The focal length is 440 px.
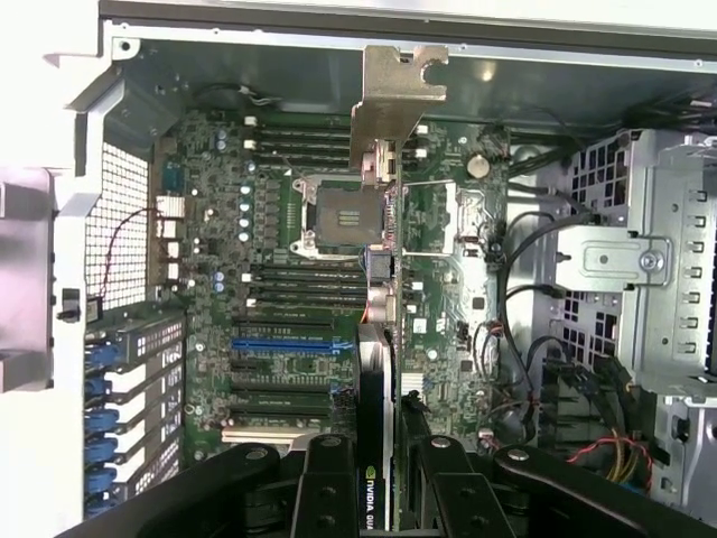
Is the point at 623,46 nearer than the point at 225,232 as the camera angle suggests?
Yes

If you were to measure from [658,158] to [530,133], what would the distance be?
114 mm

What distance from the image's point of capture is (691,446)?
0.312 m

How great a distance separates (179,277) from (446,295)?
9.36 inches

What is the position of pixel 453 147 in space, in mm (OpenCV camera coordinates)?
(86, -114, 395)

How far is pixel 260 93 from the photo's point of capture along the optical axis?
357 millimetres

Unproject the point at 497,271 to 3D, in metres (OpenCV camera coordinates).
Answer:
(0.128, -0.002, 0.402)

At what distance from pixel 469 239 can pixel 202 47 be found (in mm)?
259

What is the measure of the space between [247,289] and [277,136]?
0.138 meters

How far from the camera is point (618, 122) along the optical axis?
0.370 metres

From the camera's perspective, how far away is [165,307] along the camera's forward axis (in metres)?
0.378

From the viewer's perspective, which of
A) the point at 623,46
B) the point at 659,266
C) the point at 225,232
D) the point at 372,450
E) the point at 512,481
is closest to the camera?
the point at 512,481

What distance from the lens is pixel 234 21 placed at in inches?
9.47

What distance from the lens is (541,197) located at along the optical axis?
412 mm

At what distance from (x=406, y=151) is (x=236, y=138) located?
0.150 meters

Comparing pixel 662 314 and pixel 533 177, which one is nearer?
pixel 662 314

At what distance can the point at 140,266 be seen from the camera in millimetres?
346

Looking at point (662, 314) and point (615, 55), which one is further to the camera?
point (662, 314)

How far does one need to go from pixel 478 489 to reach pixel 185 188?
1.206 ft

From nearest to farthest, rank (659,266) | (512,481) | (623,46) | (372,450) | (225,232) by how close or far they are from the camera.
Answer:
(512,481) → (372,450) → (623,46) → (659,266) → (225,232)

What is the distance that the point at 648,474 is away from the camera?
1.062 ft

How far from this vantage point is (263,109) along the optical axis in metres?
0.380

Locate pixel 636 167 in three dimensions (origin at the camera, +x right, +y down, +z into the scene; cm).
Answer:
(20.6, -7.8, 32.1)
